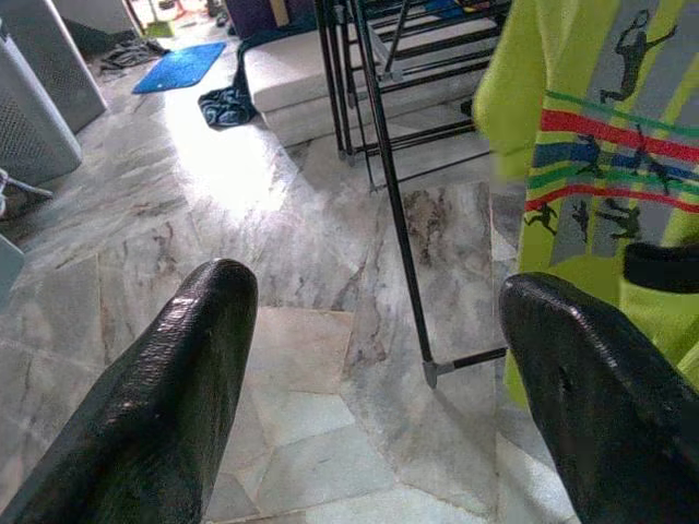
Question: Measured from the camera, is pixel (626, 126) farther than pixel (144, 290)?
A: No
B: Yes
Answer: A

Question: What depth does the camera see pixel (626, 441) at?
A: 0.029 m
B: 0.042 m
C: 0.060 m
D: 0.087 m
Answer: C

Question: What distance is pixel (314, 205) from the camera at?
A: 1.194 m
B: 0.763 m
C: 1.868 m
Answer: A

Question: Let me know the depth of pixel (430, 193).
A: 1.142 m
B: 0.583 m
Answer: A

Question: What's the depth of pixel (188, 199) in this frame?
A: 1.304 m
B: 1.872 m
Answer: A

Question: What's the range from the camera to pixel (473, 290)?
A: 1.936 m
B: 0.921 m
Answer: B

